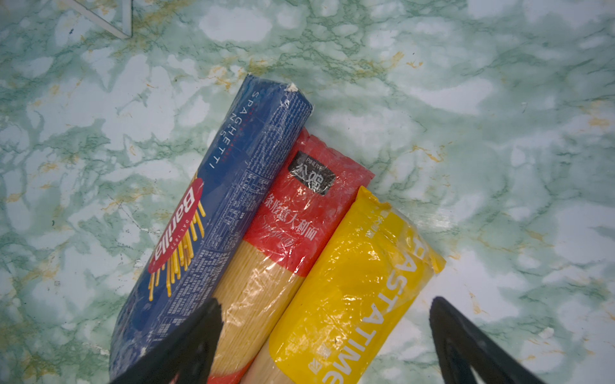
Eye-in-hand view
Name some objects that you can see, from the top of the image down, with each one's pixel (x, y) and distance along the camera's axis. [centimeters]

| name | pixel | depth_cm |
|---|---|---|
| white metal bracket | [126, 33] | 24.8 |
| blue spaghetti box | [263, 122] | 16.3 |
| red pasta package | [316, 185] | 17.5 |
| yellow pasta package | [375, 263] | 16.4 |

